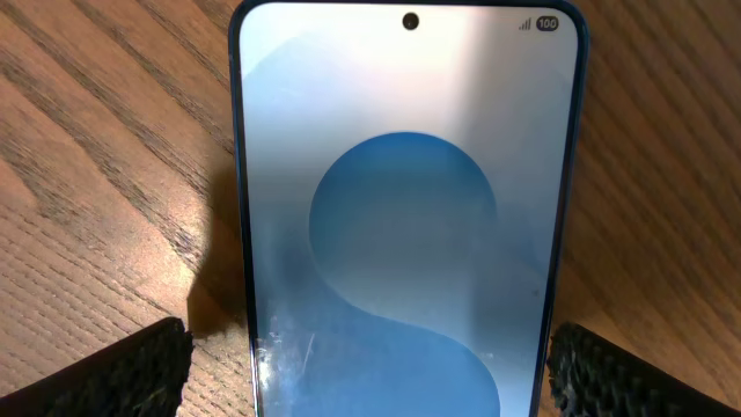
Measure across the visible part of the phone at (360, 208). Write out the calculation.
True span ≈ 7.5 cm
Endpoints: (241, 208), (564, 208)
Apparent span = 564 - 241 = 323 px
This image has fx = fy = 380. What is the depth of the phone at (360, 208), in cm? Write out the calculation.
Depth = focal length × true span / apparent span = 380 × 7.5 / 323 = 8.8 cm
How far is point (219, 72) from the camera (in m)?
0.086
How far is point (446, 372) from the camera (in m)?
0.097
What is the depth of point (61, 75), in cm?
8.5
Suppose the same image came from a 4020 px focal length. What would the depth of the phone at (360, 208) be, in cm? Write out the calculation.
Depth = focal length × true span / apparent span = 4020 × 7.5 / 323 = 93.3 cm
